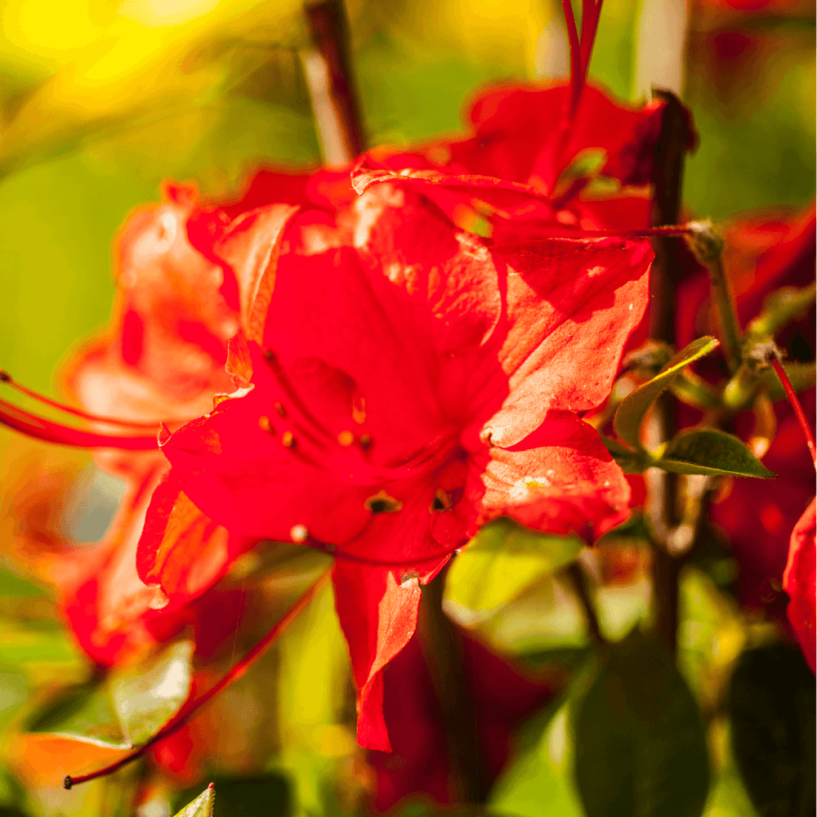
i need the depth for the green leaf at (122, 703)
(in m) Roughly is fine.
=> ~0.14 metres
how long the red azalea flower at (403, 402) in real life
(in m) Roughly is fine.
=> ~0.06 metres
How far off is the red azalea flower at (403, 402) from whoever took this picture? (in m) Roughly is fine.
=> ~0.13 metres
